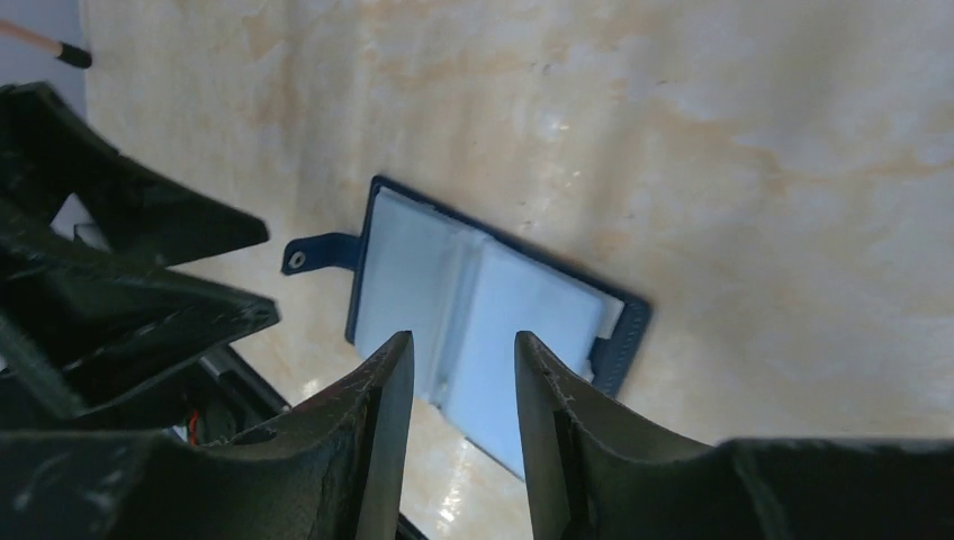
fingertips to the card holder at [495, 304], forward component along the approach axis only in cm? 5.0 cm.
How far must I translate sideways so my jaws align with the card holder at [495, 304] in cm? 1.2 cm right.
